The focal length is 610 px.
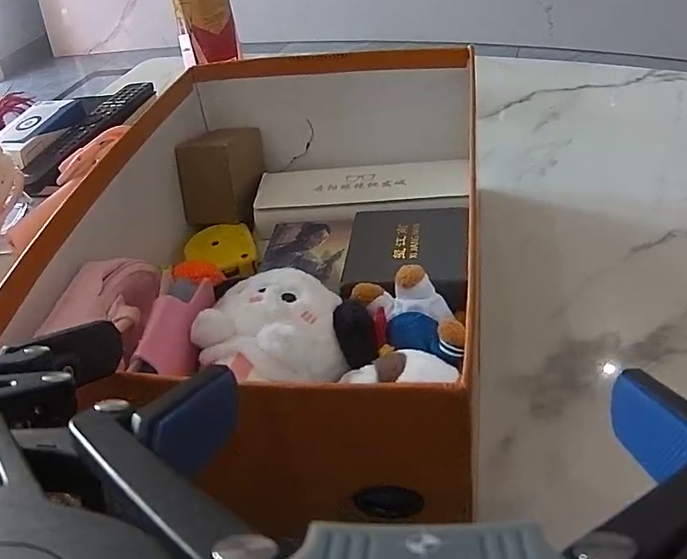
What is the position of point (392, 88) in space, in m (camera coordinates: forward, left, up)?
(0.422, -0.033, 0.136)

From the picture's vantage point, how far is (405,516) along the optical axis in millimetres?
234

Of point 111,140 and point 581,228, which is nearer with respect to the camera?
point 581,228

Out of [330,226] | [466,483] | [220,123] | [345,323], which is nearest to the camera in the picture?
[466,483]

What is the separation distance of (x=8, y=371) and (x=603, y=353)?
297 millimetres

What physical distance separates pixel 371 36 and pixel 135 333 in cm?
181.4

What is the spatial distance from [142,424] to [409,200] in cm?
33.7

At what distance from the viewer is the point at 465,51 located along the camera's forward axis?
0.394m

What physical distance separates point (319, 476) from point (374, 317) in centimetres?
9.8

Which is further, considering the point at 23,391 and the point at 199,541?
the point at 23,391

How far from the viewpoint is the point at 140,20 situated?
85.59 inches

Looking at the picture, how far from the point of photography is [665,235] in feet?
1.281

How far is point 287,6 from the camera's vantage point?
193.1 cm

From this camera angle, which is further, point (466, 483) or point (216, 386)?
point (466, 483)

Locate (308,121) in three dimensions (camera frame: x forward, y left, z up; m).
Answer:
(0.453, 0.028, 0.118)

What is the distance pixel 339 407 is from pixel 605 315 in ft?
0.715

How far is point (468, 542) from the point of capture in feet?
0.194

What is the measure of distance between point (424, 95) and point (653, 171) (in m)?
0.204

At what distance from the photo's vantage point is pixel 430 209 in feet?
1.345

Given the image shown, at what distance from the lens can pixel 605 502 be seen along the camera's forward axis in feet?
0.845

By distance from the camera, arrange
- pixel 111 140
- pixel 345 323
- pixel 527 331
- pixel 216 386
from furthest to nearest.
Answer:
1. pixel 111 140
2. pixel 527 331
3. pixel 345 323
4. pixel 216 386

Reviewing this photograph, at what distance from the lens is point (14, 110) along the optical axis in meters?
0.812

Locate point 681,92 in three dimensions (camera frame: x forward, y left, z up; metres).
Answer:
(0.552, -0.352, 0.194)
